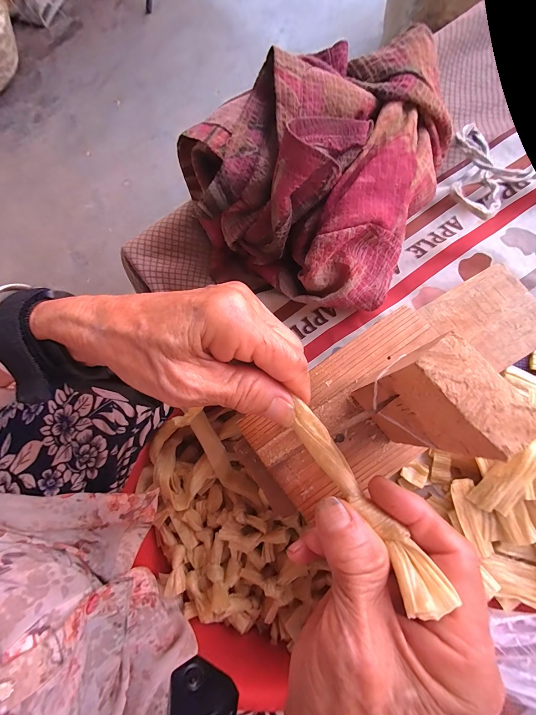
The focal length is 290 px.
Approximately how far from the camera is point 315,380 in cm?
20.9

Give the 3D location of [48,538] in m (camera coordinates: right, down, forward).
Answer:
(-0.200, 0.165, 0.265)

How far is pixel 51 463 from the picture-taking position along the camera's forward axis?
25.8 centimetres

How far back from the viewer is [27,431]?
0.254 metres

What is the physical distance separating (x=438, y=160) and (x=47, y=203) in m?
0.953

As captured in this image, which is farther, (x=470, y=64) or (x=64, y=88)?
(x=64, y=88)

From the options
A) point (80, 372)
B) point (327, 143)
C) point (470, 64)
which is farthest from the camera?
point (470, 64)

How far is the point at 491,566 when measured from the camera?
20.4 cm

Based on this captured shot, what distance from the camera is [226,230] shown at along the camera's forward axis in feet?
0.779

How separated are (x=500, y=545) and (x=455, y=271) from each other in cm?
21.8

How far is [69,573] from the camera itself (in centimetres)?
24.9

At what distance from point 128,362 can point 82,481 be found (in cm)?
21.8

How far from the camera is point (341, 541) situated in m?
0.123

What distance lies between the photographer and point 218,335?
12.2 centimetres

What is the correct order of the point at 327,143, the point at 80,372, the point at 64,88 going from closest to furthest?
the point at 80,372 < the point at 327,143 < the point at 64,88

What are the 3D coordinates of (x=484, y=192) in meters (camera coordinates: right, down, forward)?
(0.196, -0.149, 0.265)

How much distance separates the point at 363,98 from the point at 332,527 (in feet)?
0.882

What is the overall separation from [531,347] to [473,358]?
0.172m

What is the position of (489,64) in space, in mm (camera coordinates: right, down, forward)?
(230, -304, 304)

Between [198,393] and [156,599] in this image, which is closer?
[198,393]

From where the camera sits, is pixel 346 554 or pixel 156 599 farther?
pixel 156 599

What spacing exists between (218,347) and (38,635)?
259 millimetres

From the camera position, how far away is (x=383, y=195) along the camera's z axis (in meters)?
0.203
